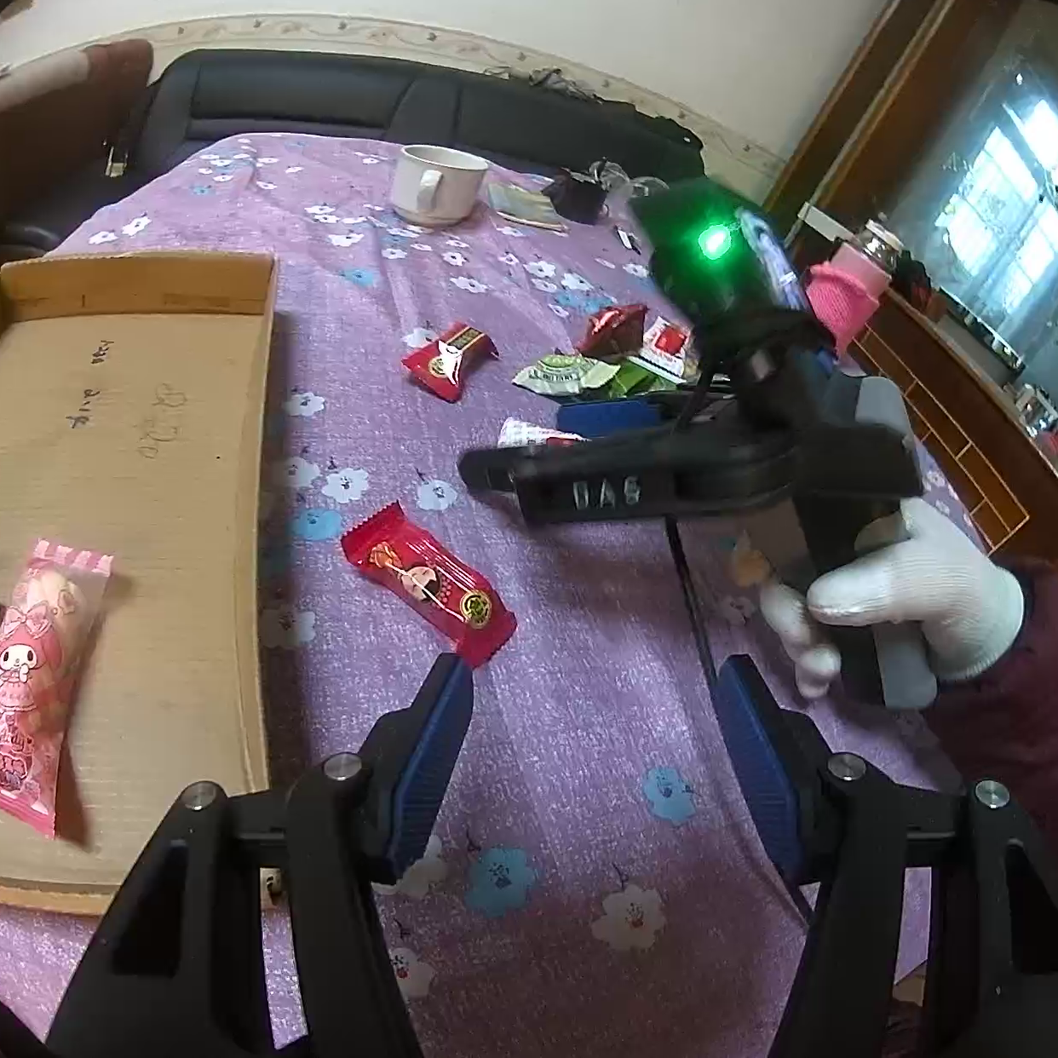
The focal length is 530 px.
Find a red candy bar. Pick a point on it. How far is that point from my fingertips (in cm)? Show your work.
Where the fingertips would meet: pixel (593, 663), depth ~ 13.1 cm
Red candy bar: pixel (431, 582), depth ~ 17.5 cm
Ahead = object depth - fingertip depth = 17.5 - 13.1 = 4.4 cm
Right of the fingertips ~ -5.6 cm
Down from the fingertips ~ -1.6 cm
Distance = sqrt(ahead**2 + right**2 + down**2) = sqrt(4.4**2 + (-5.6)**2 + (-1.6)**2) = 7.3 cm
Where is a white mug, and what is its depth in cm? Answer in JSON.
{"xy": [435, 186], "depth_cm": 35.3}
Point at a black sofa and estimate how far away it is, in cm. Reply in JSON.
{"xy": [431, 113], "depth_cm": 104.6}
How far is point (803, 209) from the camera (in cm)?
127.6
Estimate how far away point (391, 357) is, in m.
0.265
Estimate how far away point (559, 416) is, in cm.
26.2
